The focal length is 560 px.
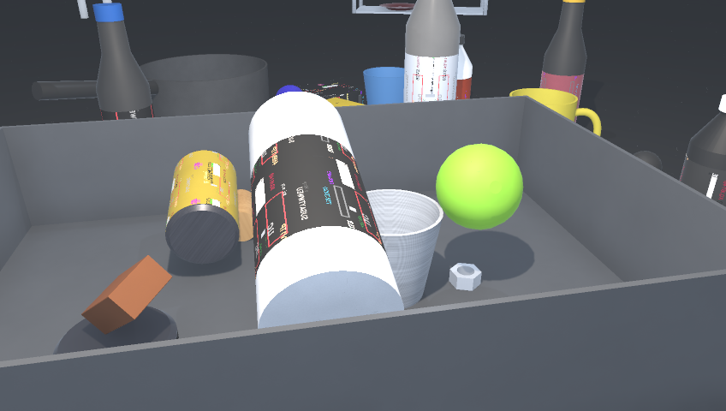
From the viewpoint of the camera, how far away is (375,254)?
337 mm

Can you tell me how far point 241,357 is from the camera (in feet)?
0.95

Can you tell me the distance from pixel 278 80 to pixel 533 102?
0.74 m

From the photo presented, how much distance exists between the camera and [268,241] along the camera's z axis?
0.35 m

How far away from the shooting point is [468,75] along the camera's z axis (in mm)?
892

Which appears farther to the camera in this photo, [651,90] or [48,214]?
[651,90]

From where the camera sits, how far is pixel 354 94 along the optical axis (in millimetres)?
985

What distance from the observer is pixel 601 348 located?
34.0 centimetres

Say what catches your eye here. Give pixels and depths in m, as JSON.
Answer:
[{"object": "nut", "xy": [465, 276], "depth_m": 0.519}, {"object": "block", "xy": [127, 295], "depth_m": 0.372}, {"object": "can", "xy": [203, 208], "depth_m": 0.501}, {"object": "bottle", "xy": [312, 217], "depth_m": 0.347}]

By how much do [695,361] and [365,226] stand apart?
23.1 centimetres

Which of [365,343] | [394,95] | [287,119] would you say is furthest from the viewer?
[394,95]

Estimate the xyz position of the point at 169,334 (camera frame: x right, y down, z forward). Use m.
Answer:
(-0.142, 0.095, 0.413)

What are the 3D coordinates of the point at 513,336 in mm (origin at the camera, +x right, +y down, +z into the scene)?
(86, 75, 321)

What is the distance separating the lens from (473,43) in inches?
66.82

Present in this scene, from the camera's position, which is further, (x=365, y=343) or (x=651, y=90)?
(x=651, y=90)

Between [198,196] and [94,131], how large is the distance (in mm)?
185

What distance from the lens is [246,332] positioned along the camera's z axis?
0.29 meters

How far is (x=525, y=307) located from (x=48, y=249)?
0.51m
